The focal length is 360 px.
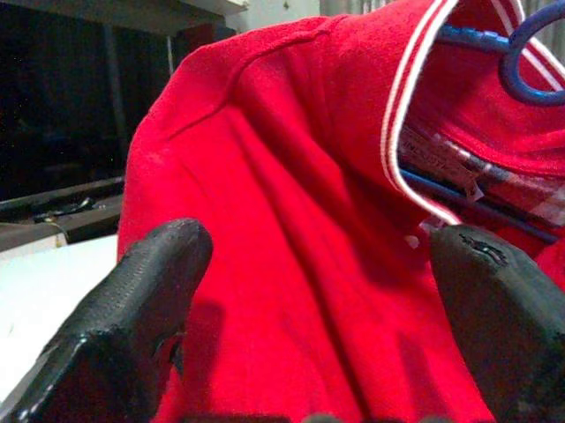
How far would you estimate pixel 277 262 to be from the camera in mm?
139

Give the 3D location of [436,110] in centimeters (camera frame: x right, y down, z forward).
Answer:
(6.9, -4.7, 16.5)

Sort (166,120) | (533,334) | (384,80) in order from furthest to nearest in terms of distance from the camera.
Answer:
(166,120) → (384,80) → (533,334)

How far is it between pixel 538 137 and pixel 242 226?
0.138 m

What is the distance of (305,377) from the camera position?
0.399 feet

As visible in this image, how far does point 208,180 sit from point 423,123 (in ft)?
0.335

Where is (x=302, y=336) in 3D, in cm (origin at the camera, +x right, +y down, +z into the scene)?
(0.6, 4.4, 12.9)

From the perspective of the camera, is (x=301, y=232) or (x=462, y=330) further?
(x=301, y=232)

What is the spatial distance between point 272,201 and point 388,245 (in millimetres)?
49

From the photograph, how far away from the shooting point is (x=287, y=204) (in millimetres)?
143

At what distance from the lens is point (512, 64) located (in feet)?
0.471

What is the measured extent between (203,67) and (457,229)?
0.124m

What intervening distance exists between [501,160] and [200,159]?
0.133m

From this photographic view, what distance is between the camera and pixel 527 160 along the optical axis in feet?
0.525

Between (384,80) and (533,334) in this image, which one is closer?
(533,334)

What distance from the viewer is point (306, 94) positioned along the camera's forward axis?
146 mm

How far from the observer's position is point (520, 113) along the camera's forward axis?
15.9 cm

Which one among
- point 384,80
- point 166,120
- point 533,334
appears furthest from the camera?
point 166,120

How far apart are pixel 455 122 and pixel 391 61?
2.83 inches

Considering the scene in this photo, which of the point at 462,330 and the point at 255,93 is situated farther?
the point at 255,93

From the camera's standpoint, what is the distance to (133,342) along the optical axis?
0.203 feet

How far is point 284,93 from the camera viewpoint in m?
0.149

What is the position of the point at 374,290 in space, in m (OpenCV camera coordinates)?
(0.032, 0.028, 0.131)
